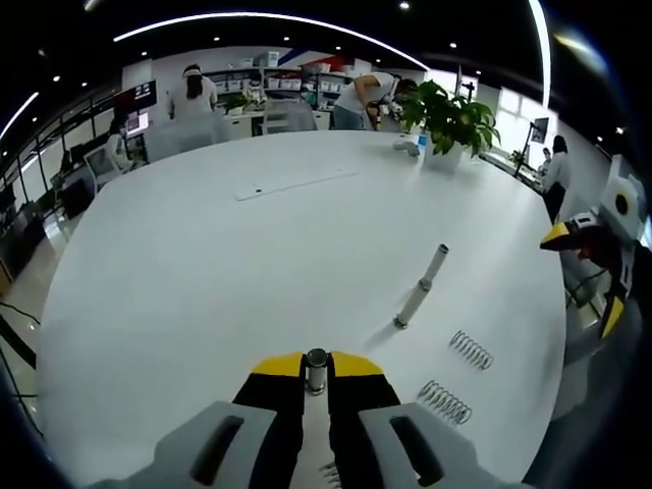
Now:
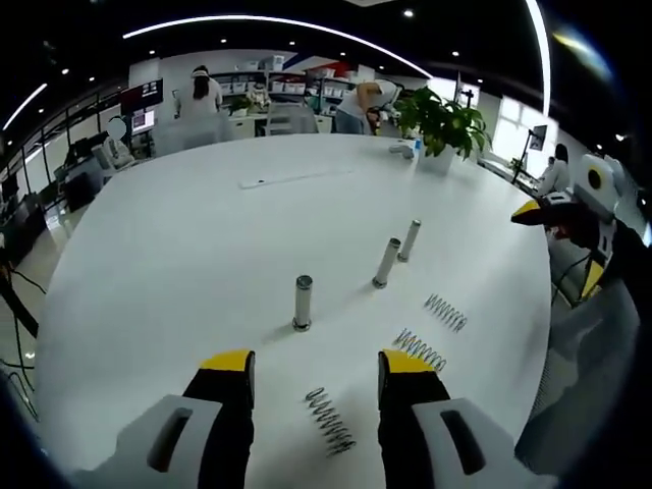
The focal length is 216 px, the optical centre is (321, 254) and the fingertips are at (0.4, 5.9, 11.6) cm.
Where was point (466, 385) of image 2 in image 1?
[487, 431]
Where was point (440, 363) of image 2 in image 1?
[465, 411]
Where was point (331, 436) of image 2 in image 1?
out of view
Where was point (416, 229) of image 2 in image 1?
[443, 256]
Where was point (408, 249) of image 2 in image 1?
[431, 277]
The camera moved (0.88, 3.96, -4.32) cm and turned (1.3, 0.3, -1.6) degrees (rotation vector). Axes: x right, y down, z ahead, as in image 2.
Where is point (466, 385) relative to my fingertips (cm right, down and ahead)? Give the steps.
Match in image 1: (487, 431)
Lens distortion: too large to triangulate
Depth by eye ~ 13.6 cm
Right of the camera ~ 13.2 cm
Down from the camera ~ 12.0 cm
Offset = (right, down, depth) - fingertips = (13.2, 12.0, 13.6) - (0.4, 5.9, 11.6) = (12.8, 6.1, 2.0) cm
Would the fingertips close on that exact spot? no
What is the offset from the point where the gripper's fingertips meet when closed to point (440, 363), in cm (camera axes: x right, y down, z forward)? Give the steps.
Match in image 1: (465, 411)
Lens distortion: too large to triangulate
Depth by eye ~ 15.7 cm
Right of the camera ~ 10.9 cm
Down from the camera ~ 10.0 cm
Offset = (right, down, depth) - fingertips = (10.9, 10.0, 15.7) - (0.4, 5.9, 11.6) = (10.5, 4.1, 4.1) cm
Would the fingertips close on that exact spot? no
